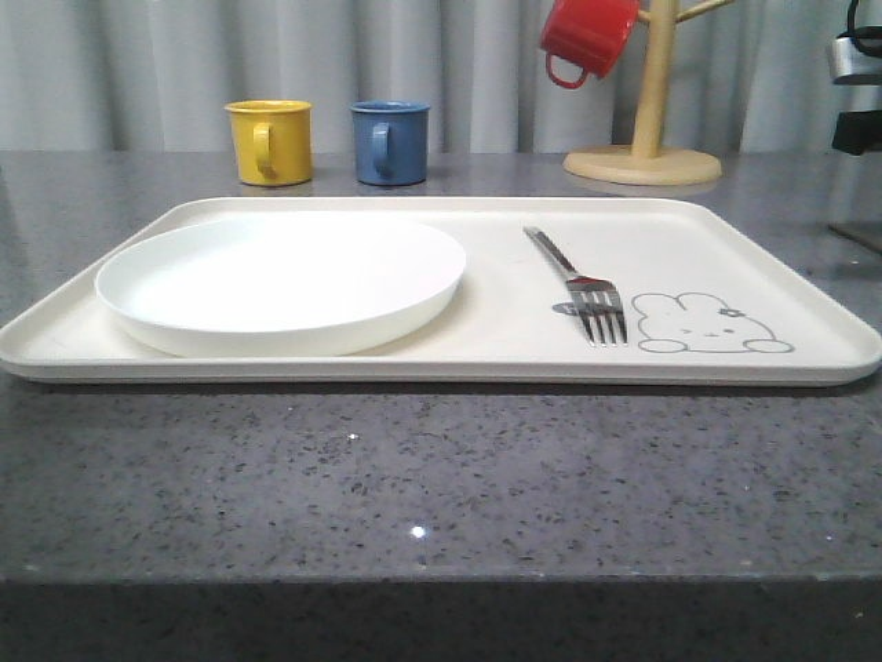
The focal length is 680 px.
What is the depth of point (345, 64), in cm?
75.3
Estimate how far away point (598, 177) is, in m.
0.64
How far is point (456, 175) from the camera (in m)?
0.85
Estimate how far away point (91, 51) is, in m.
0.75
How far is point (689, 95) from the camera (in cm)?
76.0
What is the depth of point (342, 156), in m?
0.78
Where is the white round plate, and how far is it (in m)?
(160, 287), 0.370 m
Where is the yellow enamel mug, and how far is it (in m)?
(272, 137), 0.589 m
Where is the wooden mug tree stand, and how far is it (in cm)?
(645, 163), 66.5 cm
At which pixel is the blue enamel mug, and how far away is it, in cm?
(390, 138), 59.4 cm
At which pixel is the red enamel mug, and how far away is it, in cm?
(590, 36), 60.9 cm
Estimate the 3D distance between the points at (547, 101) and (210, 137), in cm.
38.6
